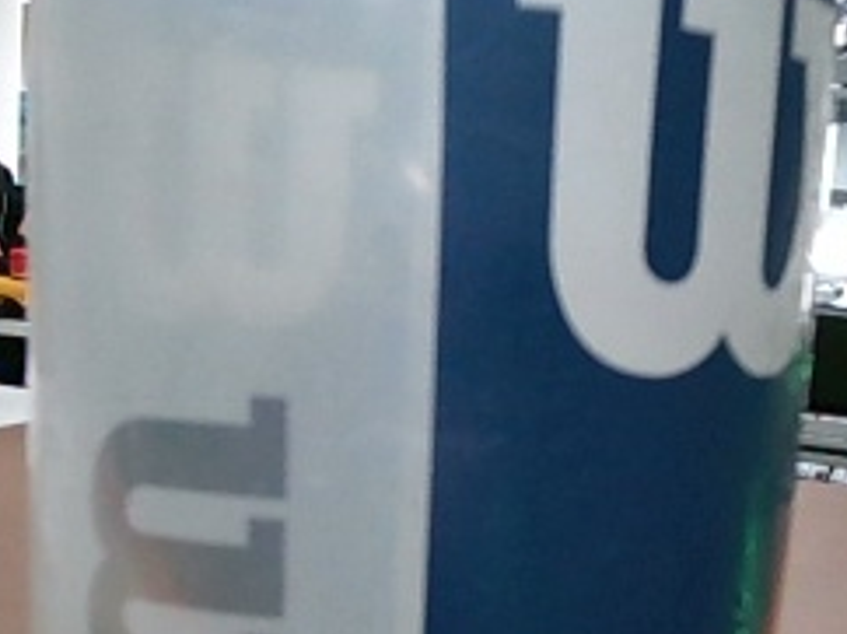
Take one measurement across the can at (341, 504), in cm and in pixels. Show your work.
Real span ≈ 5.6 cm
Edges: (33, 504), (785, 504)
Span in pixels = 785 - 33 = 752 px
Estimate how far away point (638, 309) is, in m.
0.088
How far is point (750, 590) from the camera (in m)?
0.100
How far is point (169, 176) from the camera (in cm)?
8.6
